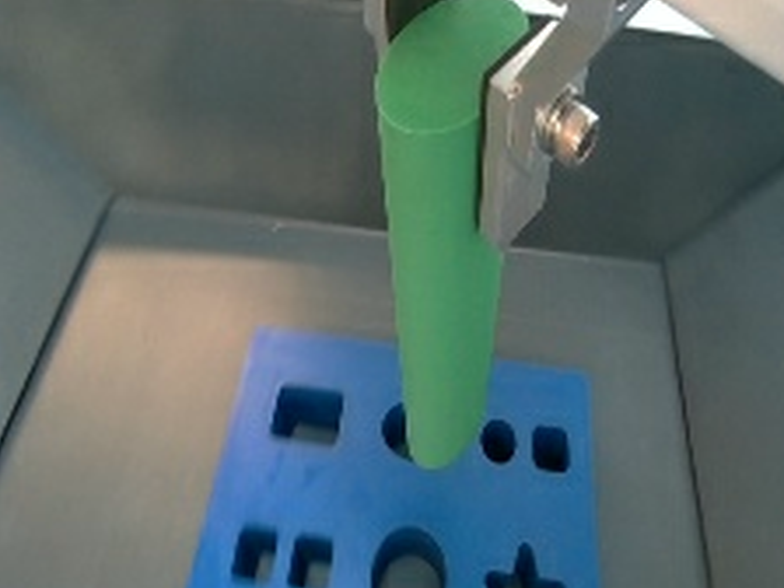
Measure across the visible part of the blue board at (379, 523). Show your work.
Physical span ≈ 22.6 cm
Endpoints: (208, 523), (593, 523)
Span in the image = 593 − 208 = 385 px
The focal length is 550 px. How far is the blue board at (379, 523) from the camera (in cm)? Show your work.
Distance from the camera = focal length × physical span / span in the image = 550 × 22.6 / 385 = 32.3 cm
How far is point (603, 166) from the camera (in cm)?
43.0
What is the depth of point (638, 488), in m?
0.384
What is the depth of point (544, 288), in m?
0.457
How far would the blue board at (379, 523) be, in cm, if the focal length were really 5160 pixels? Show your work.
Distance from the camera = focal length × physical span / span in the image = 5160 × 22.6 / 385 = 302.9 cm
